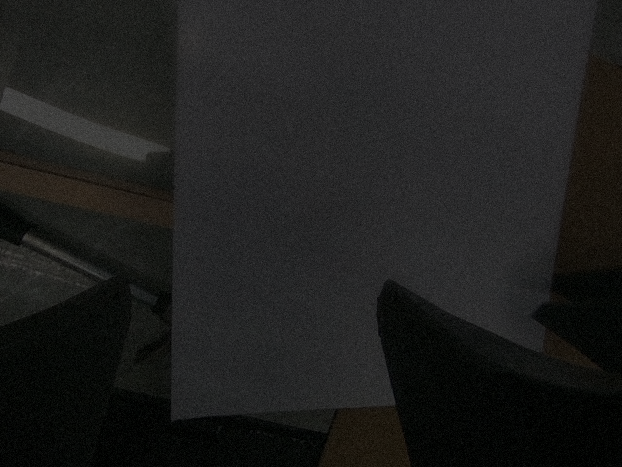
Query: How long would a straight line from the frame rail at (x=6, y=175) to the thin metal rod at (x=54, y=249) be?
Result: 2.1 inches.
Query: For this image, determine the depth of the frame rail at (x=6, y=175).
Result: 8.1 inches.
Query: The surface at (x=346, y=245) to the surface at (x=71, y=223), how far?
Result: 7.3 inches.
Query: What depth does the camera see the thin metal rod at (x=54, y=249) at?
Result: 9.5 inches.
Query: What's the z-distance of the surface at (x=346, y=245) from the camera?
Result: 12.1 inches.
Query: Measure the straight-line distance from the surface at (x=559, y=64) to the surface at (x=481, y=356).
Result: 13.1 inches.
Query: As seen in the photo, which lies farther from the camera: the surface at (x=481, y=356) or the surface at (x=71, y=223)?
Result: The surface at (x=71, y=223).
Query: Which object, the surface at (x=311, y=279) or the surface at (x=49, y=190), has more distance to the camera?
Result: The surface at (x=311, y=279).
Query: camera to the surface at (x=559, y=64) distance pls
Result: 13.2 inches.
